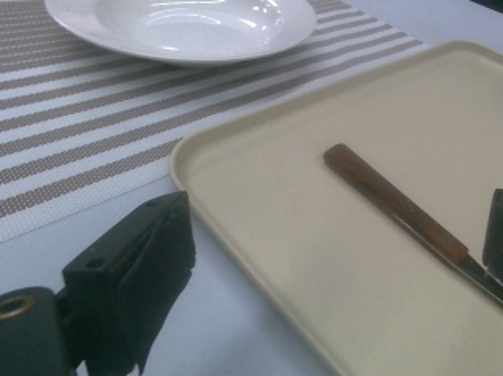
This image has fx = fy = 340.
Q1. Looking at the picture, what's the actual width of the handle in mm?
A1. about 15 millimetres

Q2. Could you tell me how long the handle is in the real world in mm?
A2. about 96 millimetres

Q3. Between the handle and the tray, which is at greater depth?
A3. the tray

